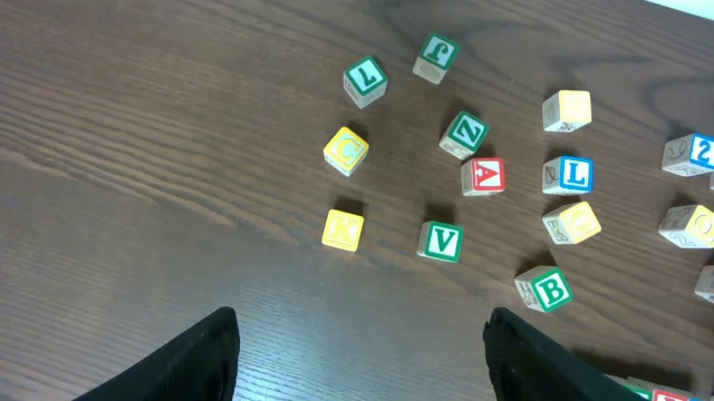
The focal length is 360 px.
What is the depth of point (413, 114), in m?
0.355
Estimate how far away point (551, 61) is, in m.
0.371
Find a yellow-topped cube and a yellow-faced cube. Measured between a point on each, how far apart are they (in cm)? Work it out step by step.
Yellow-topped cube: pixel (571, 222), depth ≈ 31.8 cm
Yellow-faced cube: pixel (343, 226), depth ≈ 30.7 cm
Gap across the image ≈ 20.1 cm
Depth gap = 31.8 - 30.7 = 1.1 cm
Distance = √(gap across the image² + depth gap²) = √(20.1² + 1.1²) = 20.1 cm
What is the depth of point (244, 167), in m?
0.340
